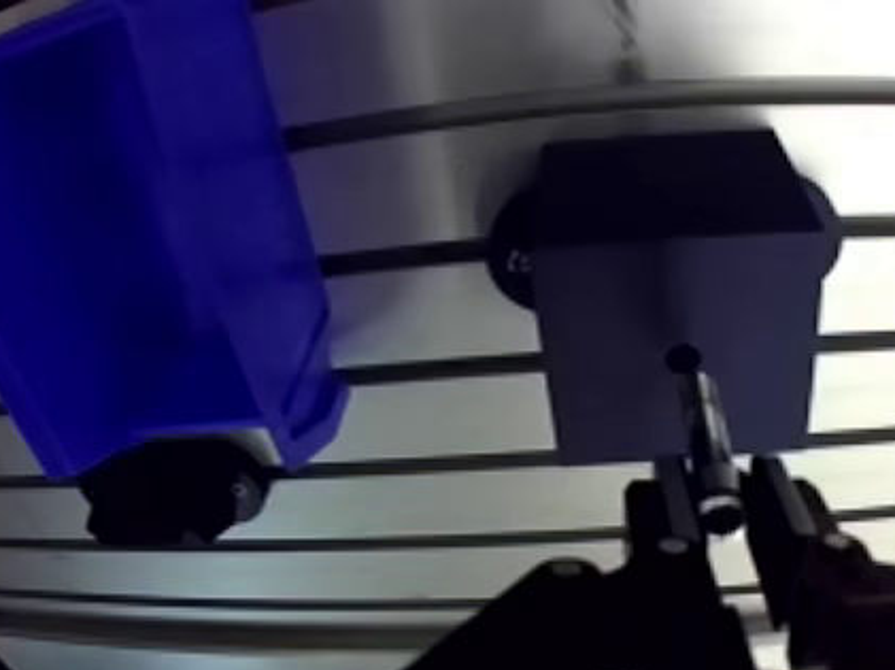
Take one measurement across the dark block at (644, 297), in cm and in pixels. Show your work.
True span ≈ 7.3 cm
Endpoints: (537, 305), (819, 285)
Span in pixels = √((819 - 537)² + (305 - 285)²) = 283 px
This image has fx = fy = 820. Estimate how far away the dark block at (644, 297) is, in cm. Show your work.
Depth = focal length · true span / span in pixels = 820 · 7.3 / 283 = 21.2 cm
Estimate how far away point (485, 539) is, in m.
0.38
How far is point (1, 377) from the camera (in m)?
0.22
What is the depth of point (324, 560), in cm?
38.8
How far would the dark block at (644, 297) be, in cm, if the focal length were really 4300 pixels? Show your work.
Depth = focal length · true span / span in pixels = 4300 · 7.3 / 283 = 110.9 cm
